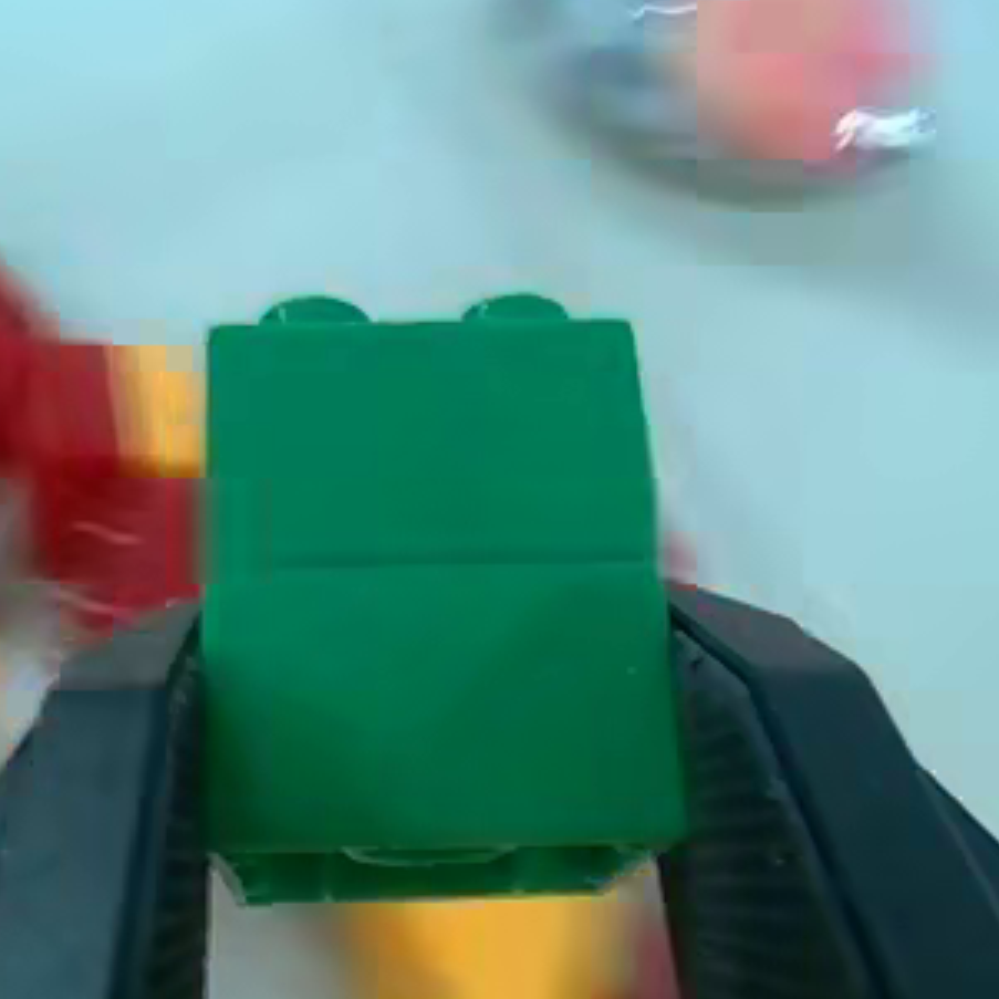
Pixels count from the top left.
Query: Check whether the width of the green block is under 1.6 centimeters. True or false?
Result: False.
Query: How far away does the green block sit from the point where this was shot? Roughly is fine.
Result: About 9 centimeters.
